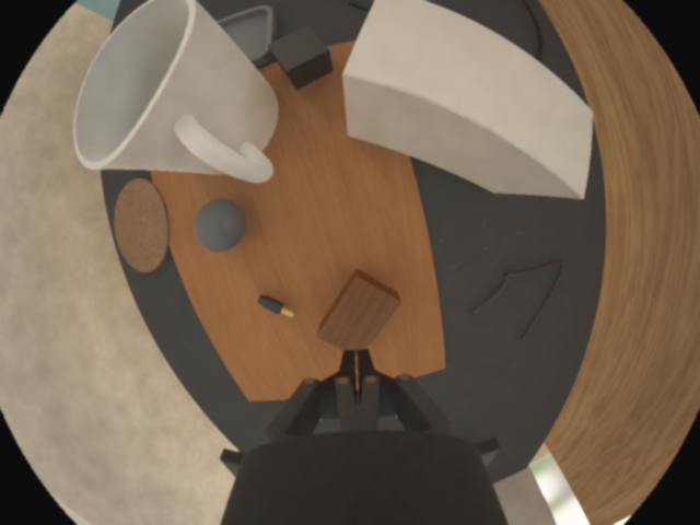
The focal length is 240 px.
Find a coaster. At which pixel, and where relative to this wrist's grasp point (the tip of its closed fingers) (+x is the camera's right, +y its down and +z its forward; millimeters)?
[142, 224], offset (-210, -95, 44)

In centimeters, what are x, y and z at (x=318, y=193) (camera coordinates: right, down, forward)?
(-2.3, -5.1, 16.7)

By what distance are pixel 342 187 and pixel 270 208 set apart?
0.057 m

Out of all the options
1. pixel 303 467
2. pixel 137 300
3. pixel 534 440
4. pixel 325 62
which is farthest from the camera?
pixel 534 440

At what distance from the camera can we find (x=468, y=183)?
0.539 feet

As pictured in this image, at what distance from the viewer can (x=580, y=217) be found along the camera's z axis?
166mm

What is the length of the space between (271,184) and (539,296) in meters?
0.279

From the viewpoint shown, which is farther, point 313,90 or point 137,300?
point 137,300

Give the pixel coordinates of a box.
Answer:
(465, 102)

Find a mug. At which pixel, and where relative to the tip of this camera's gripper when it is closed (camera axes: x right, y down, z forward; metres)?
(183, 95), offset (-0.067, -0.121, -0.068)

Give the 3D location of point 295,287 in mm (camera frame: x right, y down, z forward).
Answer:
(-44, 20, 187)

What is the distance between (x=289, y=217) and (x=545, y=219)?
0.766 feet

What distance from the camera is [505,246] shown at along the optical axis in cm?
17.8

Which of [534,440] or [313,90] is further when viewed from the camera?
[534,440]

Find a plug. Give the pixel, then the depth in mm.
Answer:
[273,305], 181 mm

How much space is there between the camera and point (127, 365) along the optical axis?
34.5 centimetres

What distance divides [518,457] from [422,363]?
1.599 feet

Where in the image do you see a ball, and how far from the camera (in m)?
(220, 224), 0.137 m

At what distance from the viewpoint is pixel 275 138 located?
0.155 meters

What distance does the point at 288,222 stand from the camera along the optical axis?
6.80 inches

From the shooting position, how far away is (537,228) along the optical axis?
0.564 feet

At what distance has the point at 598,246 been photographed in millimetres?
174

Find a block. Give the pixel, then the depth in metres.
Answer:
(358, 313), 0.171 metres
